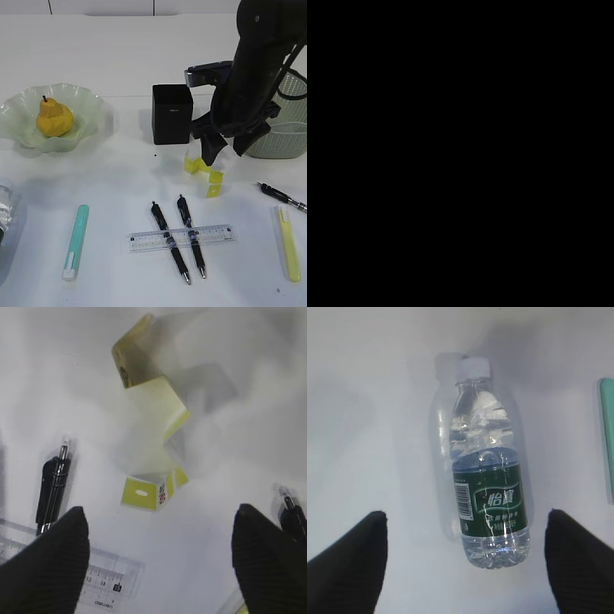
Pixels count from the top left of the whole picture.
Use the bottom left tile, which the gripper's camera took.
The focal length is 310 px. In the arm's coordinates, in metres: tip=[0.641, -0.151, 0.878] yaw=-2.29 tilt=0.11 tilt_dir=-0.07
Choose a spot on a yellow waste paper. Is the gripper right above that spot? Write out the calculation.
Yellow waste paper: at (150, 435)
Where the gripper would land: (164, 444)
Gap right in the picture ≈ -0.009 m
Gap up in the picture ≈ 0.006 m
Picture right, in the arm's axes = (cos(yaw), sin(yaw)) = (cos(-2.29), sin(-2.29)) = (-0.659, -0.752)
Picture up, in the arm's axes = (-sin(yaw), cos(yaw)) = (0.752, -0.659)
Move = gap right * picture right + gap up * picture up = -0.009 * (-0.659, -0.752) + 0.006 * (0.752, -0.659) = (0.010, 0.003) m
Target = tip + move = (0.641, -0.151) + (0.010, 0.003) = (0.651, -0.148) m
Distance to move = sqrt(0.010^2 + 0.003^2) = 0.010 m
Lined up (within 0.02 m)? 0.010 < 0.02, so yes
